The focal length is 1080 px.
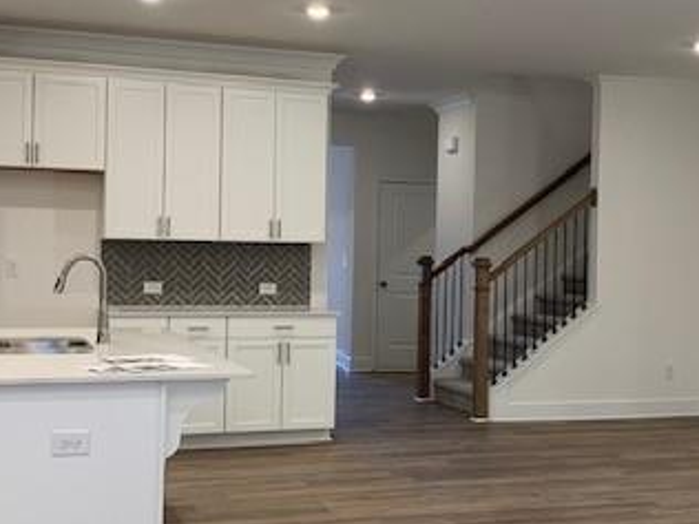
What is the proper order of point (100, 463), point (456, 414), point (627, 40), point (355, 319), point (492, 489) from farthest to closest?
point (355, 319)
point (456, 414)
point (627, 40)
point (492, 489)
point (100, 463)

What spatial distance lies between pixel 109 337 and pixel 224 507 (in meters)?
1.11

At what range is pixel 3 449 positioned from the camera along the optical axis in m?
3.48

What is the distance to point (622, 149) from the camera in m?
8.38

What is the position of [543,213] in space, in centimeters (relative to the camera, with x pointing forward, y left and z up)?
(940, -169, 42)

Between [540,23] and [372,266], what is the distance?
5.11 metres

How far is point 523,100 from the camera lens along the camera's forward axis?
30.6ft

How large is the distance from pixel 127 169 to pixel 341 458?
2286 millimetres

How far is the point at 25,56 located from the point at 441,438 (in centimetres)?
372

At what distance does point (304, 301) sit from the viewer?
7.70m

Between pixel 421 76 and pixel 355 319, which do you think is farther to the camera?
pixel 355 319

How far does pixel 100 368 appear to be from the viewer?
3.70 metres

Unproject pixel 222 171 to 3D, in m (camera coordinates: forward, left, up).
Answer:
(7.15, 0.84, 0.60)

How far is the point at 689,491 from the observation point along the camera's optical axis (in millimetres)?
5899

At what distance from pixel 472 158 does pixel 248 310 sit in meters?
3.04

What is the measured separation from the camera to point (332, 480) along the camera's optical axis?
6045 millimetres

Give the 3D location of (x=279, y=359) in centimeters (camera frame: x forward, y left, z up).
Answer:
(709, 45, -64)

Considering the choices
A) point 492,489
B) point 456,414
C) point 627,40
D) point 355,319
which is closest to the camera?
point 492,489

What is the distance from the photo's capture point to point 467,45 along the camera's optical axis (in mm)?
7268

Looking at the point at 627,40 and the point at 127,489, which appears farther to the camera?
the point at 627,40

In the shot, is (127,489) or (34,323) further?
(34,323)

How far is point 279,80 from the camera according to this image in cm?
731

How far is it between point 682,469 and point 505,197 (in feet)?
11.2
